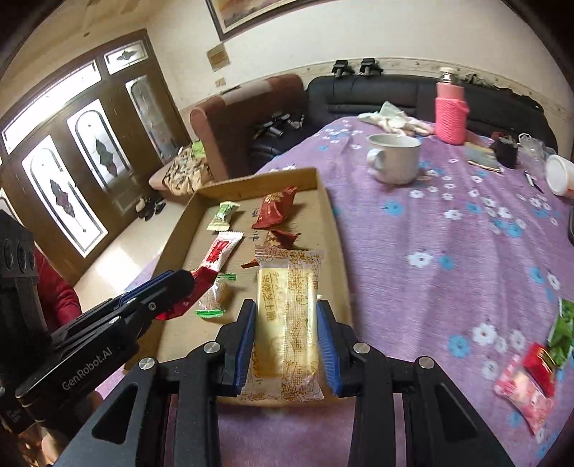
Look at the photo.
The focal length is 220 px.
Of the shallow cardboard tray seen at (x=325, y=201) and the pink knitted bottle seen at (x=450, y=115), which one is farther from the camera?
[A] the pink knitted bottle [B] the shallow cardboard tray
A
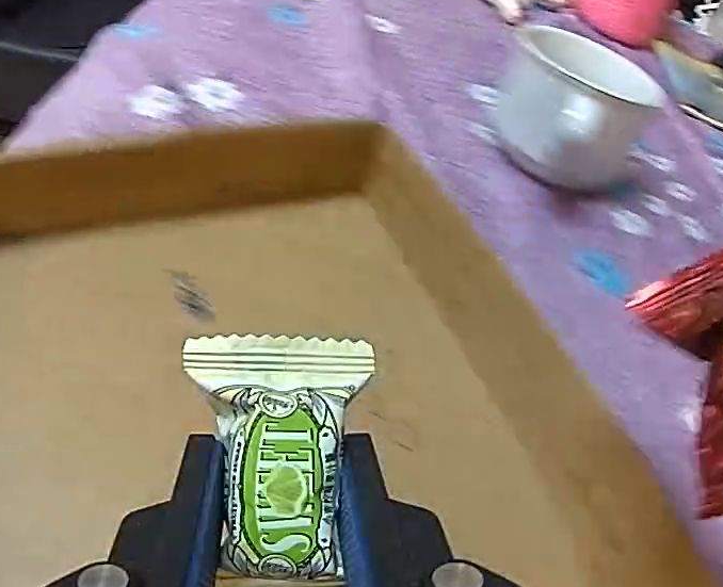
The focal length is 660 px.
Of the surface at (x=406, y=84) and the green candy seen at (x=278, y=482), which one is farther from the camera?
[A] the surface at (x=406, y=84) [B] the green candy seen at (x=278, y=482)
A
